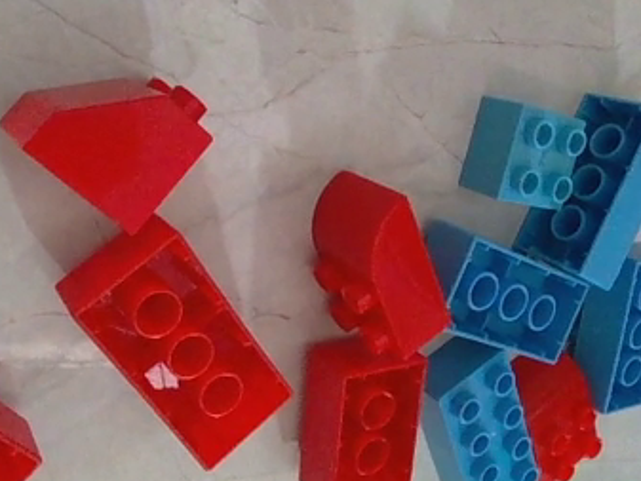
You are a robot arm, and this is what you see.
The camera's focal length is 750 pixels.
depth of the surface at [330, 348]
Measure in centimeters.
24

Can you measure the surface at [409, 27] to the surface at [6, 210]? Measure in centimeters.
13

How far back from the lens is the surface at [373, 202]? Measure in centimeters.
21

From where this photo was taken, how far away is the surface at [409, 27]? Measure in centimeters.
23

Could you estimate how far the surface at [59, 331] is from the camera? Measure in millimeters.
197

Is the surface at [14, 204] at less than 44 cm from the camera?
Yes

